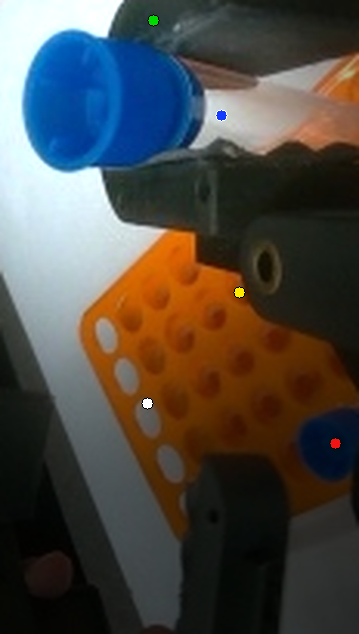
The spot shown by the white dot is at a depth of 36.5 cm.
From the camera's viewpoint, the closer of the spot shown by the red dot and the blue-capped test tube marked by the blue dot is the blue-capped test tube marked by the blue dot.
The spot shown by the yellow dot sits 28.7 cm from the camera.
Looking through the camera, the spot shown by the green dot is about 7.8 cm away.
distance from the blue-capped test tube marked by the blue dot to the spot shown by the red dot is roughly 18.5 cm
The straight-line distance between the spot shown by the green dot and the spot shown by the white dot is 29.8 cm.
